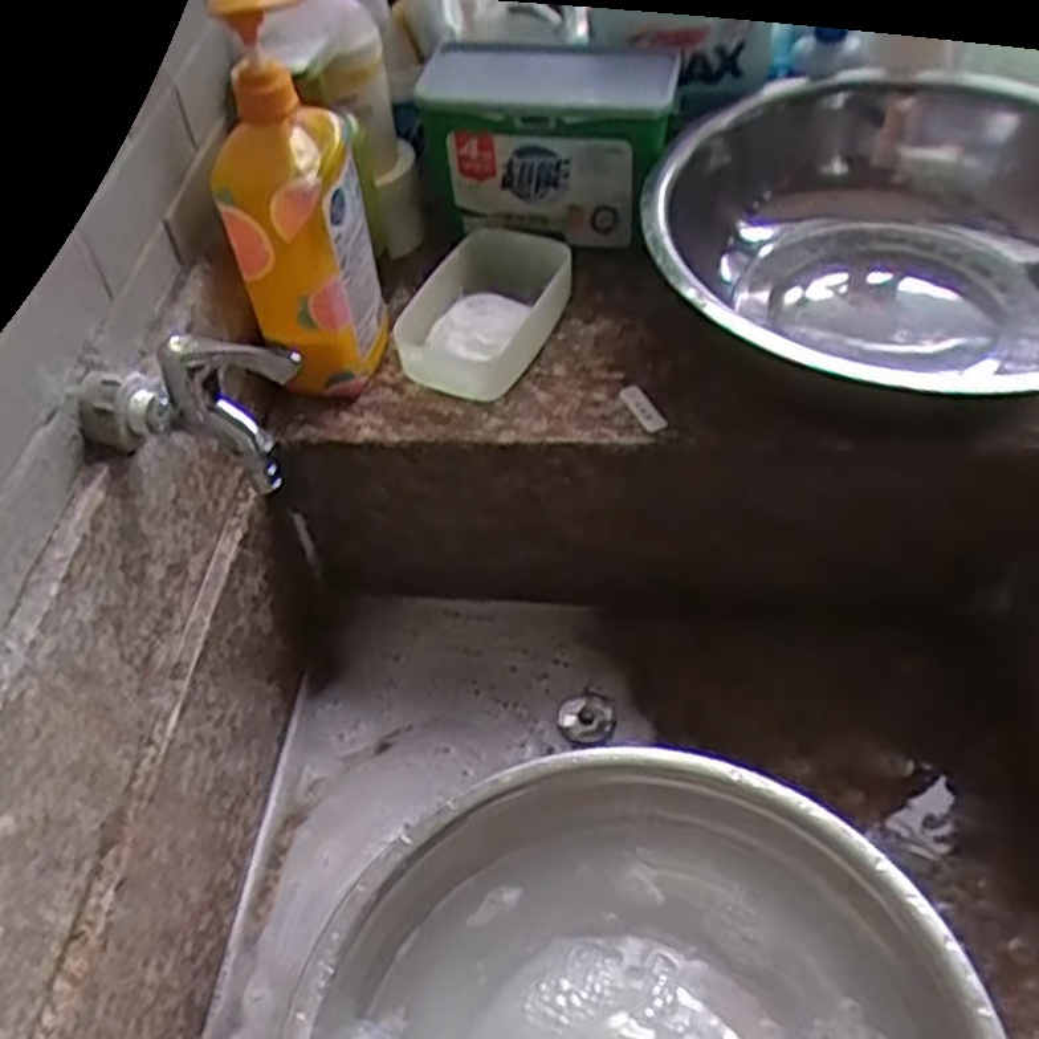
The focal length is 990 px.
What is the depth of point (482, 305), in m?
0.675
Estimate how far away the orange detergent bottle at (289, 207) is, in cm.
63.6
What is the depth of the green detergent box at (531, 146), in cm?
73.1
